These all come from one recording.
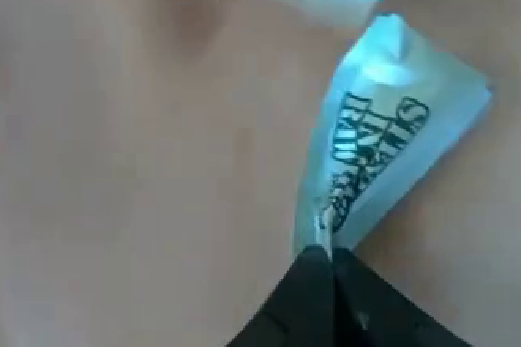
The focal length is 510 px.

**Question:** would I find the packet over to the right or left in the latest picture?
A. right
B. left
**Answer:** A

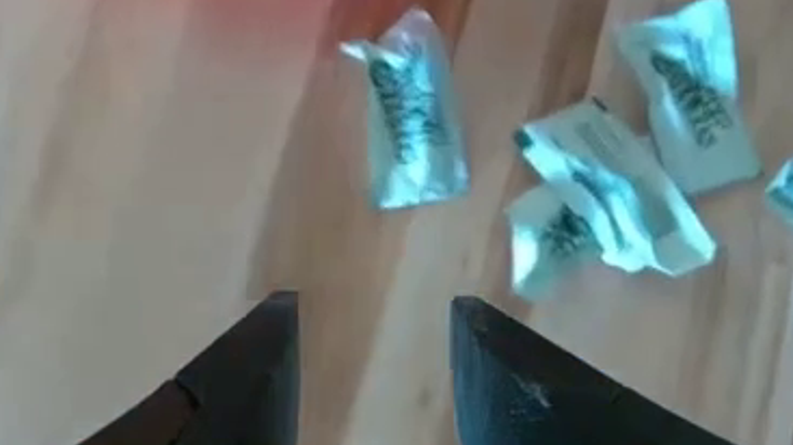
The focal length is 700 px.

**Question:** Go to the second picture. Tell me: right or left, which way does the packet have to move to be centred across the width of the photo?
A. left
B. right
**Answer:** A

